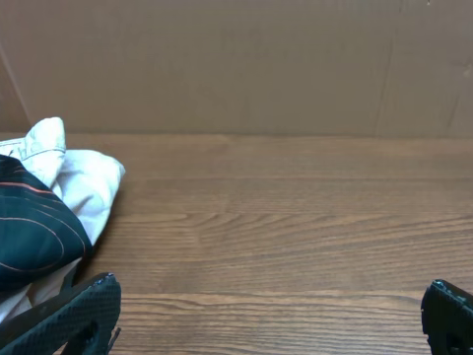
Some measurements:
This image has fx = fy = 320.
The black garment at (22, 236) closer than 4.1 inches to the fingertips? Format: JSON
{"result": false}
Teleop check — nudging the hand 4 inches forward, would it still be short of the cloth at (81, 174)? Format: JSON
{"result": true}
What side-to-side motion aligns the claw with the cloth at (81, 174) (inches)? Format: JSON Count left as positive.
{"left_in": 8.5}
